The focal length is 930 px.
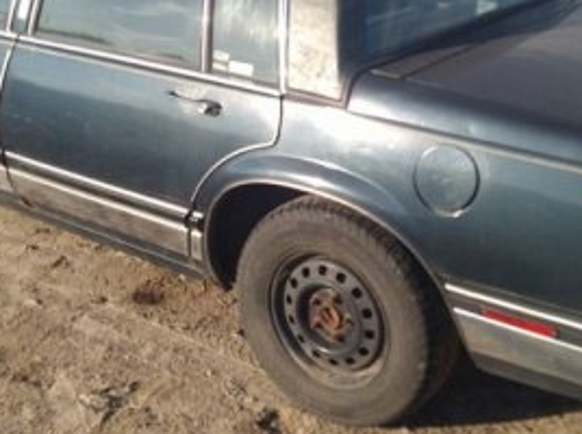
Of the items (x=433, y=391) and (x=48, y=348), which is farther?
(x=48, y=348)

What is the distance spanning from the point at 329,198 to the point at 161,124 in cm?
71

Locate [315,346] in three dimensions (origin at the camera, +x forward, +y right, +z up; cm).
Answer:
(306, 8, -42)

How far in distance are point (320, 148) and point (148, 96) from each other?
726mm

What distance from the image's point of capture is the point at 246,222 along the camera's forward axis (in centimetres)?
324

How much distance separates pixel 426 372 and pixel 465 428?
36cm

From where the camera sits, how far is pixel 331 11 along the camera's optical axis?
2.76 meters

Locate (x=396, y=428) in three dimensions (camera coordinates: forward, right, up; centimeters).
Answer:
(305, 34, -68)

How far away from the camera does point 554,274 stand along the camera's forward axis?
2438 mm

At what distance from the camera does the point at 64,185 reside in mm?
3536

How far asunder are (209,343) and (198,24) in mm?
1207

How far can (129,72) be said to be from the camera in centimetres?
322

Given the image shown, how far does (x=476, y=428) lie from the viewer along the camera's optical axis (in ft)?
9.97

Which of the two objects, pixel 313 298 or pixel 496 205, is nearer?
pixel 496 205

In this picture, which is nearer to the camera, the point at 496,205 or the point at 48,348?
the point at 496,205

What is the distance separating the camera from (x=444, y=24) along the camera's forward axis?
3019mm

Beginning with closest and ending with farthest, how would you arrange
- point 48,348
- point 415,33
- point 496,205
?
point 496,205
point 415,33
point 48,348

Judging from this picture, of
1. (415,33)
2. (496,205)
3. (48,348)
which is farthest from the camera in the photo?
(48,348)

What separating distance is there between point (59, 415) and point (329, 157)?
1.29 metres

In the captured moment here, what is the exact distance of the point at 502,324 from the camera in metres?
2.60

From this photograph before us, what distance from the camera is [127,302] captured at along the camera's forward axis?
150 inches

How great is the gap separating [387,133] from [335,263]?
0.48 metres

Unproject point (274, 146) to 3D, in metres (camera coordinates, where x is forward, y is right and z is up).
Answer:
(2.86, -0.05, 0.22)
